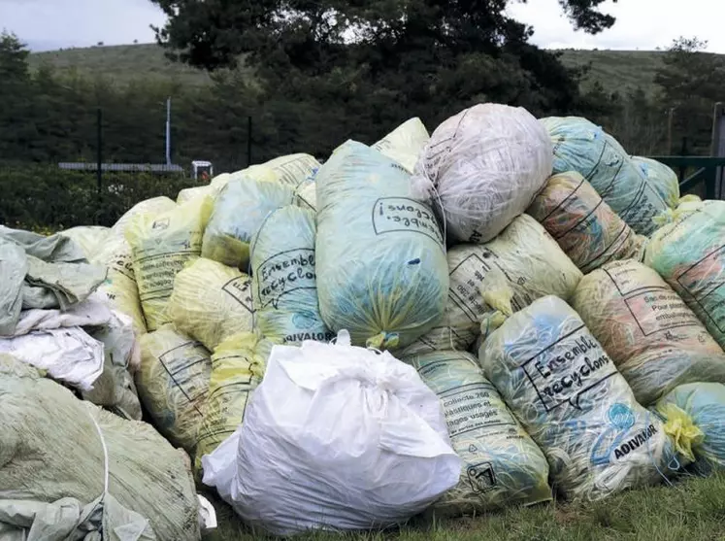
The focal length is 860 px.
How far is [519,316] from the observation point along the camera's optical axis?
10.3 feet

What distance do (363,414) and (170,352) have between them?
4.08 ft

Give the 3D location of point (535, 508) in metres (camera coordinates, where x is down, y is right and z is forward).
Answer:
(0.80, 0.58, 2.87)

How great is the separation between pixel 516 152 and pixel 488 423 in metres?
1.09

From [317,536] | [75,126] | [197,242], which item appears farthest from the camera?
[75,126]

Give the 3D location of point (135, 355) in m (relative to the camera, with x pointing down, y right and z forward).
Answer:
(0.34, -0.92, 3.47)

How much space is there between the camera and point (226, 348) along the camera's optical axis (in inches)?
131

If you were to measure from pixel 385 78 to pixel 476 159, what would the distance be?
45.6ft

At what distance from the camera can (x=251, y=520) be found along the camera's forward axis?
2.80m

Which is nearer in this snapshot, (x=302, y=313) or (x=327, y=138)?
(x=302, y=313)

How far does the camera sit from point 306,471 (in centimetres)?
261

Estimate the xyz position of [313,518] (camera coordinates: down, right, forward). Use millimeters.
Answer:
(775, -155, 2680)

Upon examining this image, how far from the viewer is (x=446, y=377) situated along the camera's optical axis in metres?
3.14

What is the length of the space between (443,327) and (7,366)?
1587 mm

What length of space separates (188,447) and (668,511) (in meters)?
1.79

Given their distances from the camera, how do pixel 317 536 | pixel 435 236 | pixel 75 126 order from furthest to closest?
pixel 75 126 → pixel 435 236 → pixel 317 536

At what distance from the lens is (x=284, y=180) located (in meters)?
4.30

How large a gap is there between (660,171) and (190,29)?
15.2 m

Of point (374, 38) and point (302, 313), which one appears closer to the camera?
point (302, 313)

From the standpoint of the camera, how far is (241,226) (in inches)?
144

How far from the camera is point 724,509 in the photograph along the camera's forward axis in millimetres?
2650

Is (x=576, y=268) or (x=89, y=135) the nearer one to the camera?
(x=576, y=268)

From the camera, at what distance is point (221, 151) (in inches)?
587
